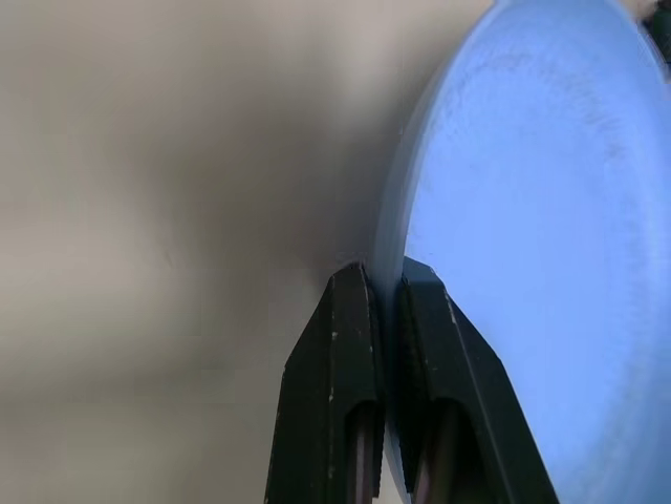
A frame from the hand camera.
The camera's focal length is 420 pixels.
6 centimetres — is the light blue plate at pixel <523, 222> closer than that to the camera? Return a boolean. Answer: False
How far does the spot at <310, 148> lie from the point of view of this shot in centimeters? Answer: About 12.3 centimetres.
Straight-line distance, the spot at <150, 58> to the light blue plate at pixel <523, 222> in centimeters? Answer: About 12.5 centimetres.
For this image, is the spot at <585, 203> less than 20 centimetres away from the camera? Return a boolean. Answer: True
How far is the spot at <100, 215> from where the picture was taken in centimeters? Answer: About 9.0 centimetres.
